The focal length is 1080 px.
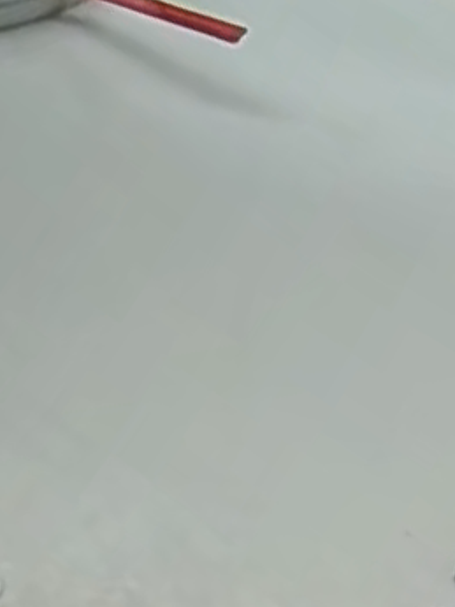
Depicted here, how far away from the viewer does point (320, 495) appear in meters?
0.263

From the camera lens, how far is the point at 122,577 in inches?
10.01

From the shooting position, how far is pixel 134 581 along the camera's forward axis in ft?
0.833

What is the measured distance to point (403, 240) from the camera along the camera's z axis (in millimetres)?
292

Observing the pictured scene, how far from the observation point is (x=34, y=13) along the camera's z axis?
331mm

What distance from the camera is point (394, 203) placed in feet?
0.974

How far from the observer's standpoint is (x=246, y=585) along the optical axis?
9.94 inches

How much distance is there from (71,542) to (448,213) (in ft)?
0.441

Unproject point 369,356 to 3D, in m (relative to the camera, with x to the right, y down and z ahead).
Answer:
(0.037, 0.014, 0.279)

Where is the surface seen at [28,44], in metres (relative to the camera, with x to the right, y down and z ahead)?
(-0.060, -0.078, 0.330)

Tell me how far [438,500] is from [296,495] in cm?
3.5

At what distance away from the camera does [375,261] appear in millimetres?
289

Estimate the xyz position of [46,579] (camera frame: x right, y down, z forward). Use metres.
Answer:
(-0.043, 0.065, 0.253)

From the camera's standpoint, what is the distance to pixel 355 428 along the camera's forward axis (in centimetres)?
27.0
